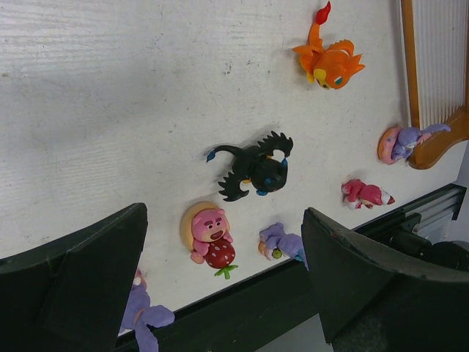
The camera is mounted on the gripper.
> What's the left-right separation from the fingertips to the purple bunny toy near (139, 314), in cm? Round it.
That's 7 centimeters left.
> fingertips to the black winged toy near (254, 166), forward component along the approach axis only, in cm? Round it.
11 centimeters or so.
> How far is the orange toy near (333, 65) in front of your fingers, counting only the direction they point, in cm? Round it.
19 centimeters or so.
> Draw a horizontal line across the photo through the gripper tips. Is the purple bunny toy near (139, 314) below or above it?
In the photo, the purple bunny toy near (139, 314) is below the gripper tips.
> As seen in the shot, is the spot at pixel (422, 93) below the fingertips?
No.
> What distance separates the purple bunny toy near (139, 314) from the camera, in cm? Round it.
24 centimeters or so.
